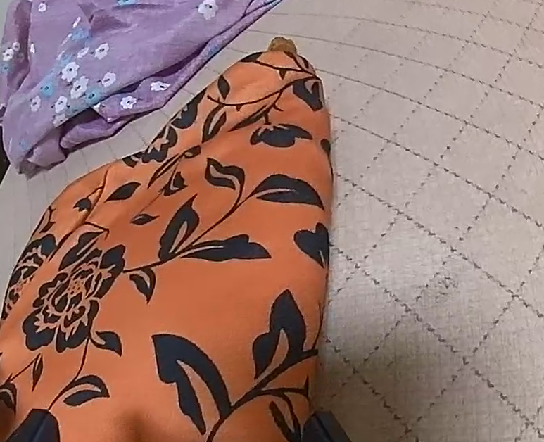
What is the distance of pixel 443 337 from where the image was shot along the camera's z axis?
15.8 cm

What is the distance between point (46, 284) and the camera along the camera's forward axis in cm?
24.3

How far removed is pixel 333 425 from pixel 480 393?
0.074 m

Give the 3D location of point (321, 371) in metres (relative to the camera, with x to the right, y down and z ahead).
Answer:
(0.023, 0.063, 0.178)

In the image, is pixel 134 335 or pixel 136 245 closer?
pixel 134 335

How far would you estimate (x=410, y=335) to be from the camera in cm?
16.6

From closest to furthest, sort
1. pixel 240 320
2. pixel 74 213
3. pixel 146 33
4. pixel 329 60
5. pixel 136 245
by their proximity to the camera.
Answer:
pixel 240 320 → pixel 136 245 → pixel 74 213 → pixel 329 60 → pixel 146 33

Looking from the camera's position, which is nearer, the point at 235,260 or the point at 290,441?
the point at 290,441

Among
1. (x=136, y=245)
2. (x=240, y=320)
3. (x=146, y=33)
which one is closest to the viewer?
(x=240, y=320)

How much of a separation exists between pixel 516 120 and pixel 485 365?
0.425 feet

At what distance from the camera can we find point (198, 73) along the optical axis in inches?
17.44

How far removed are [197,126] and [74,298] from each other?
0.414 ft

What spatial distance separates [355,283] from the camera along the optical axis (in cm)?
19.6

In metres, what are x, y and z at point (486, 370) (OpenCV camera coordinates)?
(0.083, 0.050, 0.141)

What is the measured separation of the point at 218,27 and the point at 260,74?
24.3 cm

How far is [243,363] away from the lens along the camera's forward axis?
142mm

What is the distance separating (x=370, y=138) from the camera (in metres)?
0.247

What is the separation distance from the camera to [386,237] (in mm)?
202

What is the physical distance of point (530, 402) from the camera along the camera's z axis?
0.124 m

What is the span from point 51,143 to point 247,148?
0.385 m

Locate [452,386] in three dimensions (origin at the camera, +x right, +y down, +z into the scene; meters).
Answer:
(0.071, 0.057, 0.144)

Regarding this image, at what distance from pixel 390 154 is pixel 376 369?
0.118 meters
